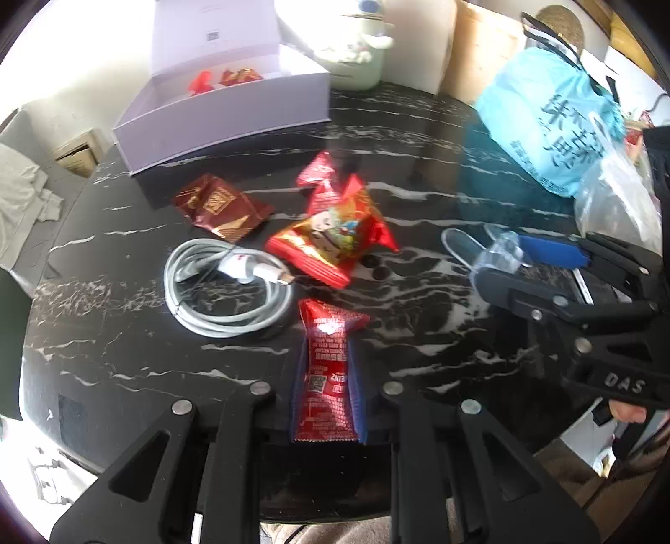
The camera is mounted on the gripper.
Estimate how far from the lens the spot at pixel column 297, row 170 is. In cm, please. Around 20.1 cm
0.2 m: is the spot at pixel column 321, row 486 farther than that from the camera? Nope
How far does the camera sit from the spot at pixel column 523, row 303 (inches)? Around 3.6 in
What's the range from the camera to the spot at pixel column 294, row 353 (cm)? Around 10.1 cm
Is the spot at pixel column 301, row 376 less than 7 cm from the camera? Nope
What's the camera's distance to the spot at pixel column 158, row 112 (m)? Around 0.164 m
